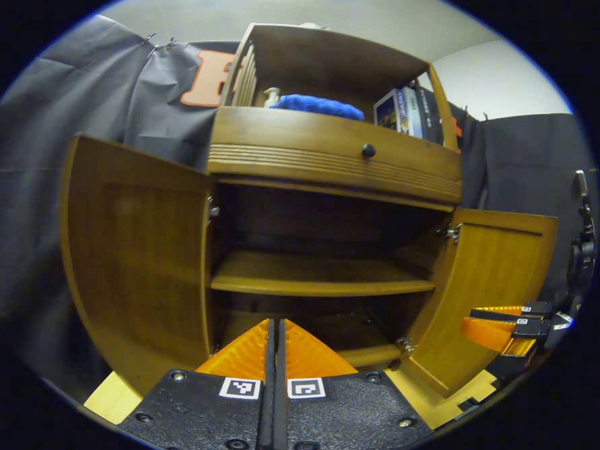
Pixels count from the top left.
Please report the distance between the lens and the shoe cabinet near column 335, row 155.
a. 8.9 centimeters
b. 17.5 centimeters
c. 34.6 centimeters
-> c
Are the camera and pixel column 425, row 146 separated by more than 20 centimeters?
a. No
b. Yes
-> b
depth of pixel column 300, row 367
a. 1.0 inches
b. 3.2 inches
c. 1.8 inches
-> b
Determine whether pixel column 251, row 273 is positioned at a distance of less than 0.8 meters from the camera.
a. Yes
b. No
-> a
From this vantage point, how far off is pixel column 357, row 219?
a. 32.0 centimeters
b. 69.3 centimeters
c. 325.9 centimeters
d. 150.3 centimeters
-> b
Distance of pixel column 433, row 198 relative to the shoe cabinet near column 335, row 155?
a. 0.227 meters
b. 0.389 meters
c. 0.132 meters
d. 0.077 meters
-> a
